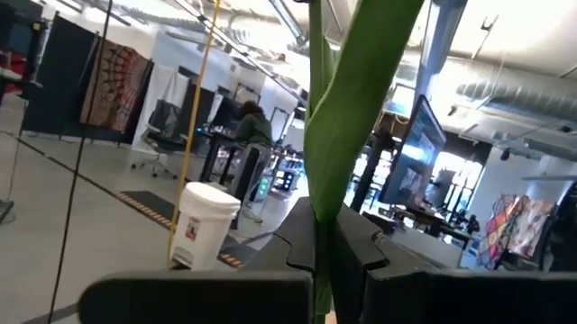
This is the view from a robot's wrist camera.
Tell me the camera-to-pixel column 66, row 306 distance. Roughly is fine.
Estimated at 152 cm.

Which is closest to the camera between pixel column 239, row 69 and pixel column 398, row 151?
Pixel column 398, row 151.

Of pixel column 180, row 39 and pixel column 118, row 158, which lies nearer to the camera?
Should be pixel column 118, row 158.

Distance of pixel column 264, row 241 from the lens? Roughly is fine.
Its depth is about 332 cm.

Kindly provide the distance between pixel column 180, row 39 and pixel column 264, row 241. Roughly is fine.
Just about 408 cm.

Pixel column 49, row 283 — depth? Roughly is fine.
I'd estimate 162 cm.

